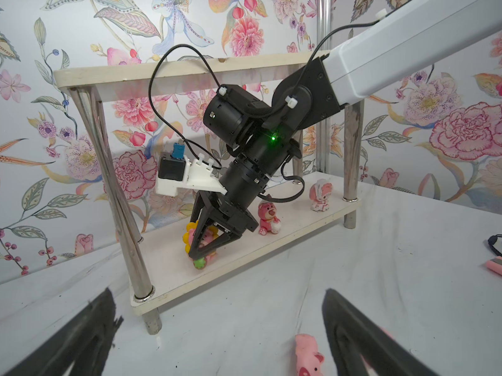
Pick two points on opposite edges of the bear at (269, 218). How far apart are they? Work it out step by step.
Real span: about 5.4 cm
Opposite edges: (268, 202), (270, 232)
Apparent span = sqrt((270 - 268)^2 + (232 - 202)^2) = 30 px
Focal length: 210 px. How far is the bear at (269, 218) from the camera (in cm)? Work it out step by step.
Depth = focal length * real span / apparent span = 210 * 5.4 / 30 = 37.8 cm
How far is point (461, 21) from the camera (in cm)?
17.5
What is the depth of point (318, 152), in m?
0.911
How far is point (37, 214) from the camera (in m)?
0.542
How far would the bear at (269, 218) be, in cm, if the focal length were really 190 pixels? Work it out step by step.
Depth = focal length * real span / apparent span = 190 * 5.4 / 30 = 34.2 cm
